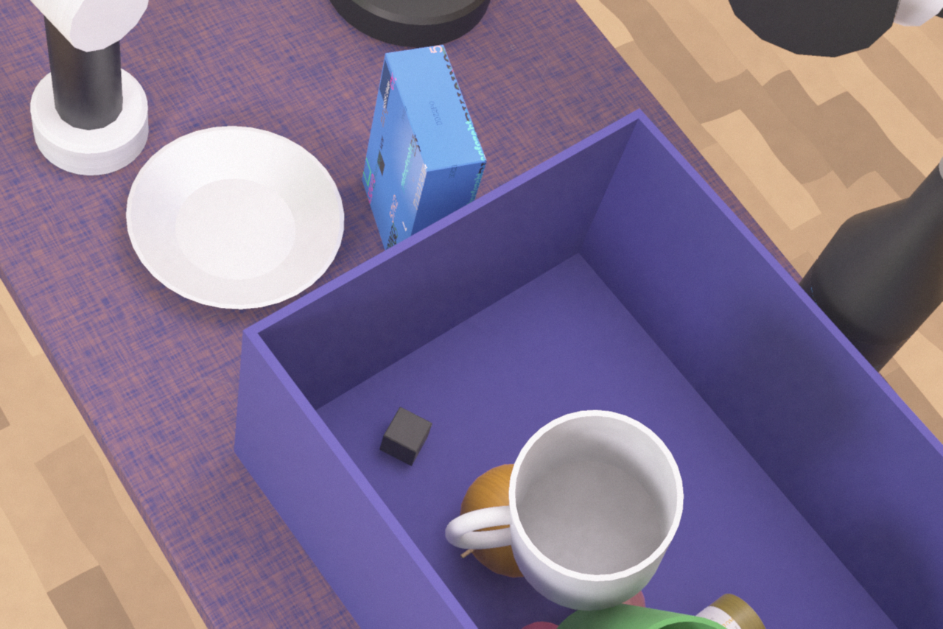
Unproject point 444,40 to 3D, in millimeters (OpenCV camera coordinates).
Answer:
(-21, -213, 1163)

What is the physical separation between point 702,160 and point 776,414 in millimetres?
253

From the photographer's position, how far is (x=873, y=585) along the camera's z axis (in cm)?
99.2

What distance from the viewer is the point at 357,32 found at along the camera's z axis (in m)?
1.16

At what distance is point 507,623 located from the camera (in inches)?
37.41

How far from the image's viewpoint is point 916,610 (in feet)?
3.17

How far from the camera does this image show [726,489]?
3.353ft

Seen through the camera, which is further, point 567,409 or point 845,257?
point 567,409

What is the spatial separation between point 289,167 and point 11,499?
0.78 m

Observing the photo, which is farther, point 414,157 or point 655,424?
point 655,424

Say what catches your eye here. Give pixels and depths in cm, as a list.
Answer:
- block (405,436): 97.4 cm
- mug (585,510): 88.4 cm

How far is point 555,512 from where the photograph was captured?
0.88 m

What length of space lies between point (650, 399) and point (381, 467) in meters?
0.20

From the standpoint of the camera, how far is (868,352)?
3.054ft

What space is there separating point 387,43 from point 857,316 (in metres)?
0.45

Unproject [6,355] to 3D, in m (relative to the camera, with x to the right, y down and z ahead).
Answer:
(-0.547, 0.048, 1.759)

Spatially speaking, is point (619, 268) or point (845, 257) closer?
point (845, 257)

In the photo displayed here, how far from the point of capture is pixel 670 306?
1.03 m
